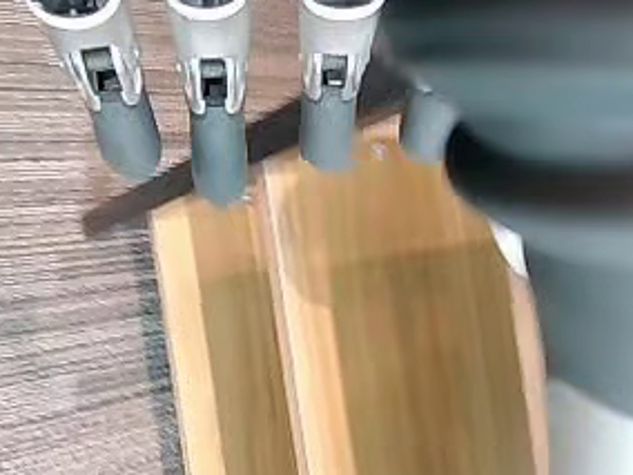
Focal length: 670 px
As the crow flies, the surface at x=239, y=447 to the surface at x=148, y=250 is 0.21 m.
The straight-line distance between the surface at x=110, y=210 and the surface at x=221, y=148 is 0.40 m.
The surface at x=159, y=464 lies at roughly 0.61 m from the camera.
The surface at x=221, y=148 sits 0.16 m from the camera.
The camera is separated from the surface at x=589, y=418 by 0.06 m.
